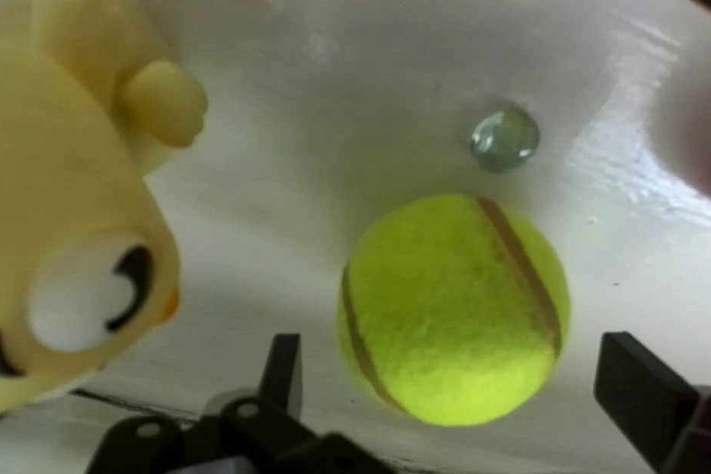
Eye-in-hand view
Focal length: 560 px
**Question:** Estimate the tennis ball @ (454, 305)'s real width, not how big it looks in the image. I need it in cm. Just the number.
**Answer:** 5.6

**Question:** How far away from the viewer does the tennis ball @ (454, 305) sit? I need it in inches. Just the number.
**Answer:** 5.0

